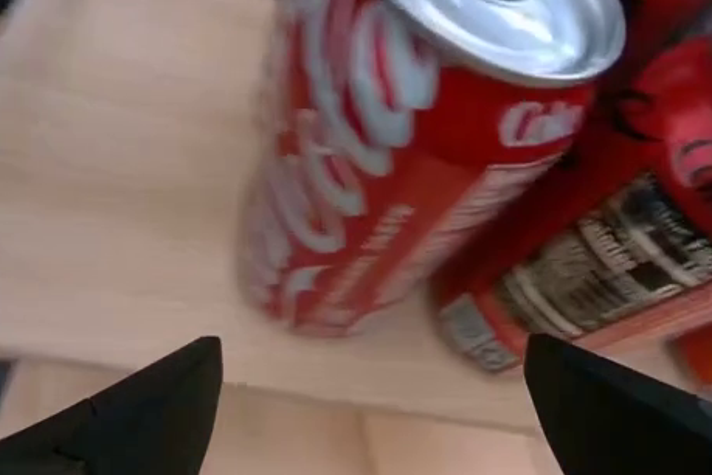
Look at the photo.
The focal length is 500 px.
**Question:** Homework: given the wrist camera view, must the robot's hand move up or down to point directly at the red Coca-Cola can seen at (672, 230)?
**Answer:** up

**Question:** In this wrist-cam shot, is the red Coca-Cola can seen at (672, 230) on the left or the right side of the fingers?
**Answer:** right

